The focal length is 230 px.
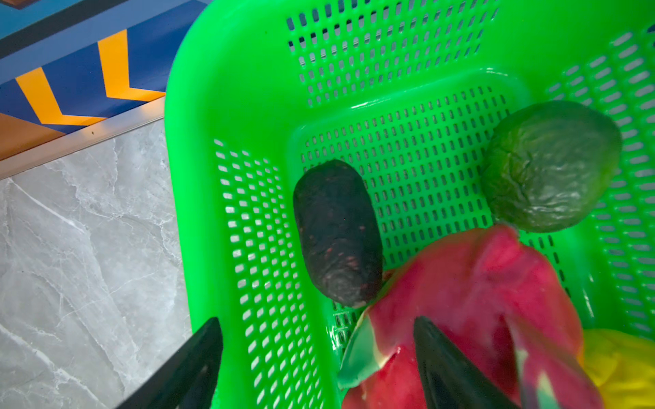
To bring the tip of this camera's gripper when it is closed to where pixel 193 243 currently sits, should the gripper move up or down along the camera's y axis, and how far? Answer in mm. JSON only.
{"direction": "up", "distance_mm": 31}

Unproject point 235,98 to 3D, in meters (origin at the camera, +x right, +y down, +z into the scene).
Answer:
(-0.051, -0.055, 0.136)

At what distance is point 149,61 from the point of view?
8.43 inches

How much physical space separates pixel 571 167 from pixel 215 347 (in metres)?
0.188

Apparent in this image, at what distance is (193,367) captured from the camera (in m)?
0.074

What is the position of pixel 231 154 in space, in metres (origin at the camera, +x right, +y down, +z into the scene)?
(-0.053, -0.024, 0.135)

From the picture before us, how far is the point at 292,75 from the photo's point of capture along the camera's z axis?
158 millimetres

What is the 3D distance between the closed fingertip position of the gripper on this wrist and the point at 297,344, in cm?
7.0

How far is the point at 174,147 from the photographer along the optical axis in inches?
4.42

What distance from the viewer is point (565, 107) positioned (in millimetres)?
128

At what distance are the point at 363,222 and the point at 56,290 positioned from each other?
31.4 cm

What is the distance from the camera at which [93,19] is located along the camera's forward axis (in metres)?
0.169

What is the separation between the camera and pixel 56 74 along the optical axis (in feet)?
0.658

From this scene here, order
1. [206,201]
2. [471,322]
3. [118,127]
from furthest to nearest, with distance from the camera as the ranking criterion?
[118,127] > [206,201] > [471,322]

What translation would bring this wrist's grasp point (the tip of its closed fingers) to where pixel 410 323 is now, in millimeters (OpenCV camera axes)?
(41, 2, 8)

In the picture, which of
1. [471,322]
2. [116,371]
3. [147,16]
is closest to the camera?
[471,322]

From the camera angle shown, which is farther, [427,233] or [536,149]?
[427,233]

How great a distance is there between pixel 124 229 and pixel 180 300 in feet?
0.290

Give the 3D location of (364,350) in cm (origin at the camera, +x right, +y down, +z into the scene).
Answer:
(2.2, 7.1, 11.5)

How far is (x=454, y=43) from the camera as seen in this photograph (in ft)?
0.533

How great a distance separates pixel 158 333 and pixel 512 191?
29.8 centimetres

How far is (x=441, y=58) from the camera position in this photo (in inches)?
6.78

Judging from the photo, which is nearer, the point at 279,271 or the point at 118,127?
the point at 279,271

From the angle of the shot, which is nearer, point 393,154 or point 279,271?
point 279,271

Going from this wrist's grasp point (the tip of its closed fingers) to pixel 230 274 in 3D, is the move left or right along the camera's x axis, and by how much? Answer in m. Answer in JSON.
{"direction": "left", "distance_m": 0.043}

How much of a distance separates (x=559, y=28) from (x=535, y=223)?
116 millimetres

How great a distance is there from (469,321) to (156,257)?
0.249 m
